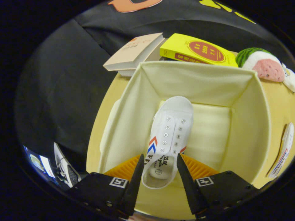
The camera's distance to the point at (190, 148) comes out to 0.206 m.
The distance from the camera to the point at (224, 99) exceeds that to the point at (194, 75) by 0.033 m.
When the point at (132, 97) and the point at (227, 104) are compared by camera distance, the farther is the point at (227, 104).
